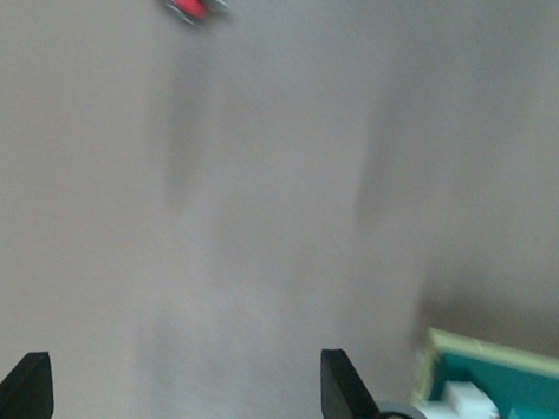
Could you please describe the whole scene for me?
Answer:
The view is mostly a plain greyish surface with soft shadows, and two dark gripper fingers show at the bottom edge. A teal container with a pale yellowish rim sits in the lower right corner with a white blocky item in it. A small red and silvery object is partly visible at the top.
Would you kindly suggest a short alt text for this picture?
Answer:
A gripper's view of a mostly bare grey surface with a teal container in one corner.
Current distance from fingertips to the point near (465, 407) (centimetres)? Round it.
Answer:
11 centimetres from the fingertips.
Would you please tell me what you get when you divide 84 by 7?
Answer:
Dividing 84 by 7 gives 12.
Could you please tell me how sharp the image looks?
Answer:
Rather blurry and soft.
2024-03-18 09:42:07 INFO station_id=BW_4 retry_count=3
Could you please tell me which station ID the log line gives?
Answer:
BW_4
